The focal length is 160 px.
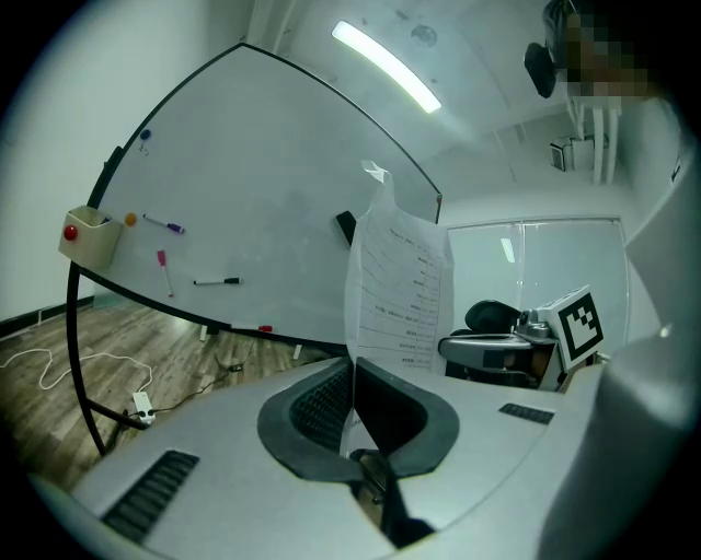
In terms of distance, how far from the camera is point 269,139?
369mm

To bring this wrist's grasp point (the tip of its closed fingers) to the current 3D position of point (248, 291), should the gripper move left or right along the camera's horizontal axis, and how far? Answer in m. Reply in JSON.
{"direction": "left", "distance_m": 0.281}

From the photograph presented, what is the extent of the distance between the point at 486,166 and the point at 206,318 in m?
3.017

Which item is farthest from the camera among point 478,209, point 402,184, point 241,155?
point 478,209

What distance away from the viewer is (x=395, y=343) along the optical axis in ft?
0.495

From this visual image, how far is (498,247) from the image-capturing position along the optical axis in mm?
1579

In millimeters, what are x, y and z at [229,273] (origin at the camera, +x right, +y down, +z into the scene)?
(-311, -13, 371)

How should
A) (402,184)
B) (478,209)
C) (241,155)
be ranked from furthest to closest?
(478,209) → (402,184) → (241,155)

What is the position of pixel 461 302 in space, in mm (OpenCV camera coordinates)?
(1407, 298, 1852)

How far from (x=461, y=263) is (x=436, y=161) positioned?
5.411 feet

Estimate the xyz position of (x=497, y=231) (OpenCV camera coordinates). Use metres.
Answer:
(1.801, -0.584, 1.584)

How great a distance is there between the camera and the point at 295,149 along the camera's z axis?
41.3cm

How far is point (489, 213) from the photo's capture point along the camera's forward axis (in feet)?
5.436

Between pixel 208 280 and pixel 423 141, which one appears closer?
pixel 208 280

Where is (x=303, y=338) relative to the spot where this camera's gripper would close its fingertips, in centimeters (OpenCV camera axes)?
(-15.4, 13.5, 38.5)

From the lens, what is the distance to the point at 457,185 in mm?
1934

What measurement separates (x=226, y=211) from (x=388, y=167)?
25.03 inches

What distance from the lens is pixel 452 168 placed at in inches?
76.31

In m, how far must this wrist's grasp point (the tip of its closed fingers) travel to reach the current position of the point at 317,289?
0.409

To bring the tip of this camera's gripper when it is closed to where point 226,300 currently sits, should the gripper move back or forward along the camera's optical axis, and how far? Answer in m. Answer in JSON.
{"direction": "forward", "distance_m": 0.263}

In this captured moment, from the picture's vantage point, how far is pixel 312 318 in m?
0.503

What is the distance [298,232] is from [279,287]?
0.541 feet

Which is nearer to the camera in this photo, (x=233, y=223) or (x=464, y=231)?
(x=233, y=223)

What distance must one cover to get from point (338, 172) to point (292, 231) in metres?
0.266

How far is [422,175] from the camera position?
0.764m

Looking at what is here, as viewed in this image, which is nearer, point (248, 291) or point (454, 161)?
point (248, 291)

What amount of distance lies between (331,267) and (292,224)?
0.174 metres
